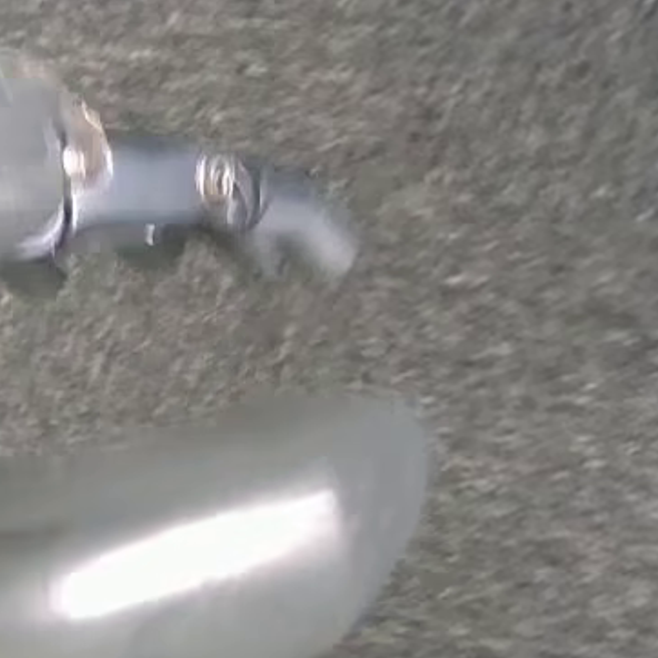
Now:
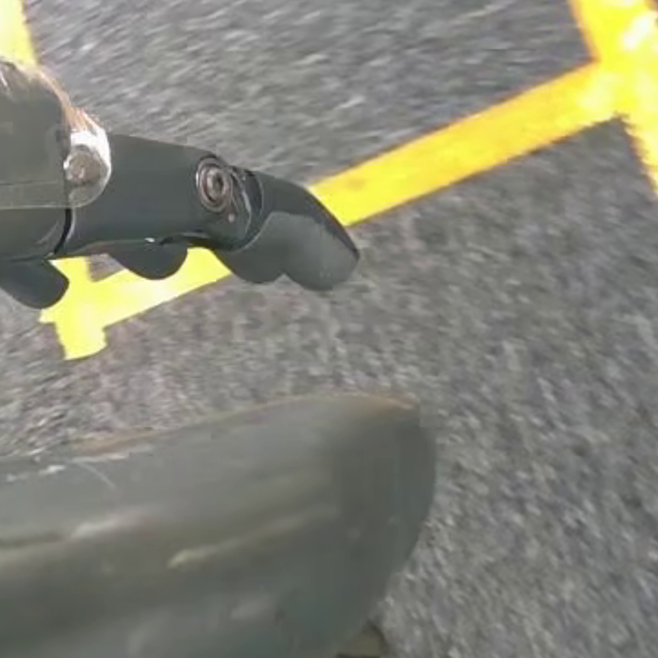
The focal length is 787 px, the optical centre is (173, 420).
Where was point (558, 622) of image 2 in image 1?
[478, 654]
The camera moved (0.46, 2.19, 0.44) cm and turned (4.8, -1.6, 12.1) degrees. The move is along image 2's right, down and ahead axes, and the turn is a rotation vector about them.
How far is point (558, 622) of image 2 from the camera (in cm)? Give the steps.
Same point in image 1: (478, 654)
Lens distortion: small
With the camera's turn undone = (478, 654) rotated by (-4.8, 1.6, -12.1) degrees = (563, 655)
Disparity in y = 655 - 622 = 33 px
Pixels from centre = 655 - 420 = 235 px
Depth = (focal length * move down - pixels from centre * move ahead) / disparity = (787 * 2.19 - 235 * 0.44) / 33 = (1723.53 - 103.4) / 33 = 1620.13 / 33 = 49.1 cm
